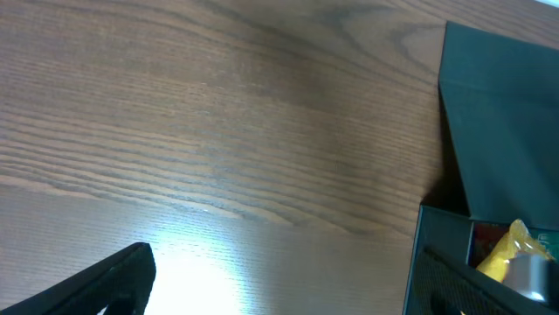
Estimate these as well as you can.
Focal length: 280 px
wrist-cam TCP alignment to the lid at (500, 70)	0.298 meters right; 0.011 meters up
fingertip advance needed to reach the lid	0.327 meters
